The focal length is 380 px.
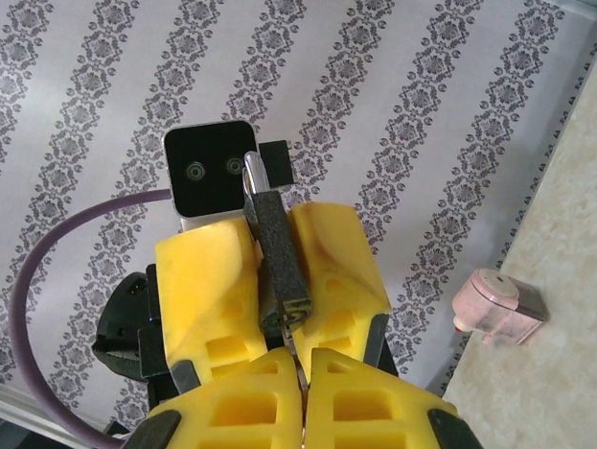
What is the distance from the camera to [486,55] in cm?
63.1

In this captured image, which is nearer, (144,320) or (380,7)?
(144,320)

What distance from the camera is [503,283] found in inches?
17.66

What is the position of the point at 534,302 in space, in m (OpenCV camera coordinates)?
(0.281, 0.093, 0.445)

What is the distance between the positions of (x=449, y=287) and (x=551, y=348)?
248 mm

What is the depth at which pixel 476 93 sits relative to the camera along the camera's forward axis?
2.086 ft

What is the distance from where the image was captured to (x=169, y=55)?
2.114ft

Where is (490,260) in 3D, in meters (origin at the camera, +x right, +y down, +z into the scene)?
(0.333, 0.062, 0.652)

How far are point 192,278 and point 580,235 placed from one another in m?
0.496

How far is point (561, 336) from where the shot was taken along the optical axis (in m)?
0.405

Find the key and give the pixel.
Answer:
(291,344)

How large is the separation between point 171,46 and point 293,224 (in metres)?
0.669

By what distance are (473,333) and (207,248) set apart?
0.589 metres

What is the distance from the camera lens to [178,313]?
9.0 cm

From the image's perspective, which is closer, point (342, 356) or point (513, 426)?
point (342, 356)

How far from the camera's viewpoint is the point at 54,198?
0.665 metres

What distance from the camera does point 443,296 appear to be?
65.9 cm
